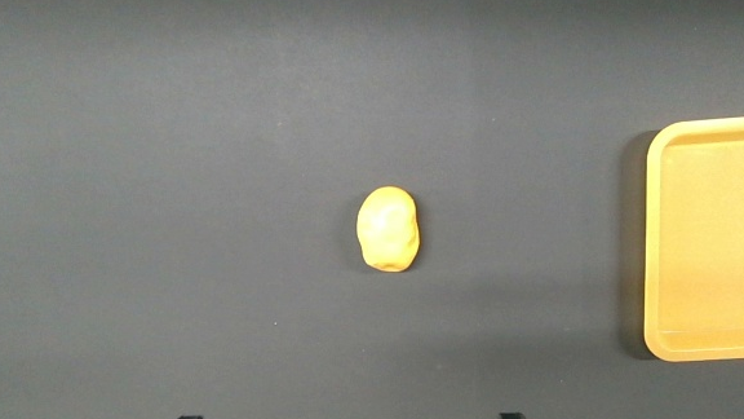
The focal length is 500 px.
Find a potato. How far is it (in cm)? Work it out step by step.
Location: (389, 230)
Endpoints: (388, 186), (388, 272)
Apparent size = 272 − 186 = 86 px
Physical size ≈ 9.2 cm
Depth = focal length × physical size ÷ apparent size = 500 × 9.2 ÷ 86 = 53.5 cm
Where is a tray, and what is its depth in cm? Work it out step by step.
Location: (723, 238)
Endpoints: (718, 119), (718, 358)
Apparent size = 358 − 119 = 239 px
Physical size ≈ 26.4 cm
Depth = focal length × physical size ÷ apparent size = 500 × 26.4 ÷ 239 = 55.2 cm
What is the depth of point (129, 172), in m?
0.582
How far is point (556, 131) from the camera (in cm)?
55.1
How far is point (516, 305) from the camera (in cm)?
58.7
